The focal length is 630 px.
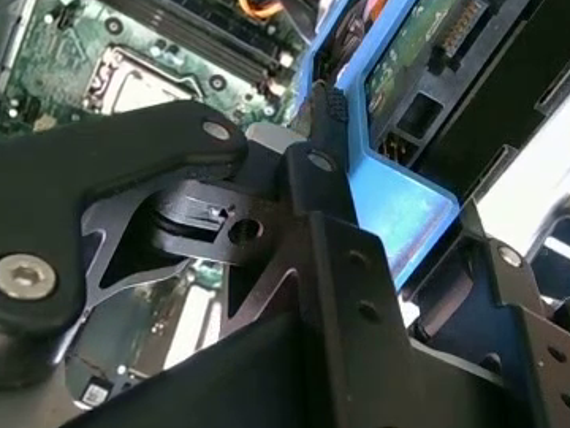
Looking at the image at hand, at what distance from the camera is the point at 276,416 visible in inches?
2.75

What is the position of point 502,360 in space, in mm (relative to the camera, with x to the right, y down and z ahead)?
(34, 23, 95)

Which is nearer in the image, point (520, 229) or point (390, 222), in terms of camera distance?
point (390, 222)

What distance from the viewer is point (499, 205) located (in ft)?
1.558

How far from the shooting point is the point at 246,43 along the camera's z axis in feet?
1.309

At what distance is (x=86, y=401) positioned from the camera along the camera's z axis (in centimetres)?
37.7

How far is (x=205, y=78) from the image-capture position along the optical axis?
0.425 metres

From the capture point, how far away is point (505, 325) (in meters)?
0.100

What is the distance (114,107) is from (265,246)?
1.170 feet

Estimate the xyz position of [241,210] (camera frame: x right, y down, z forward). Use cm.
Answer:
(-0.7, -0.1, 10.7)

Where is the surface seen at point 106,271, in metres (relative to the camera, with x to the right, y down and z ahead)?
(-0.027, 0.009, 0.098)

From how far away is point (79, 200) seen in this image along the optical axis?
8.3 centimetres

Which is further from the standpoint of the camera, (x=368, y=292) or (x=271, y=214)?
(x=271, y=214)

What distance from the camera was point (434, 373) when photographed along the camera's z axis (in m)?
0.086

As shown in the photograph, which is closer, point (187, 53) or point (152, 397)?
point (152, 397)

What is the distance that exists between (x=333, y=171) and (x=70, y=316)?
59mm

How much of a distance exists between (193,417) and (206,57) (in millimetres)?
370

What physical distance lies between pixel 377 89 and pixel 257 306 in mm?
72

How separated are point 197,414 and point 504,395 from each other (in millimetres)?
46

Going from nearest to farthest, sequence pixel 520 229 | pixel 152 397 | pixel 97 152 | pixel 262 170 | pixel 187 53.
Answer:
pixel 152 397, pixel 97 152, pixel 262 170, pixel 187 53, pixel 520 229

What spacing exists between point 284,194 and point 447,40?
0.050 meters

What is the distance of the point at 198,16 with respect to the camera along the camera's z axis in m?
0.397

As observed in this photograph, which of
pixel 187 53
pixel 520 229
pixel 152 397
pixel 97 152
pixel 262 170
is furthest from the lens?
pixel 520 229
